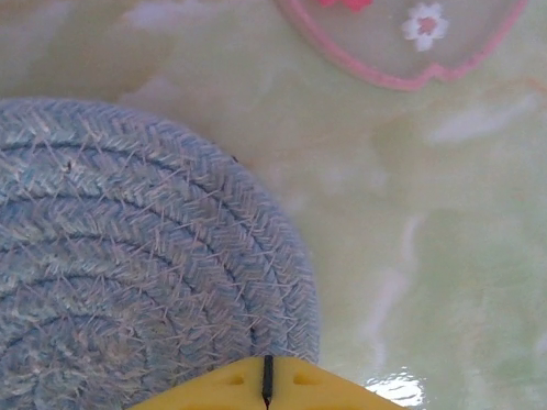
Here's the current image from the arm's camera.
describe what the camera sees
A wrist-camera view of a marbled green and cream surface with a round woven mat, part of a pink-rimmed piece with flowers on it, and yellow gripper fingers at the bottom edge.
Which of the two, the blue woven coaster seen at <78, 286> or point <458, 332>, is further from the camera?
point <458, 332>
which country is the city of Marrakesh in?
Marrakesh is in Morocco.
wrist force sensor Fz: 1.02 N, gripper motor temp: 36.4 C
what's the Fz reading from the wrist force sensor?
1.02 N
